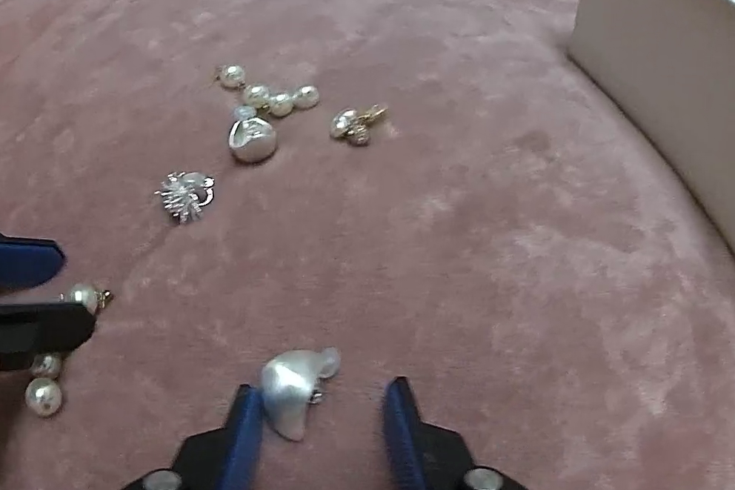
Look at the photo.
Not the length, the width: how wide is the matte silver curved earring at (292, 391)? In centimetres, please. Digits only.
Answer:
1.6
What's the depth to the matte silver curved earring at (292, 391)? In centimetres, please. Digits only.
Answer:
11.3
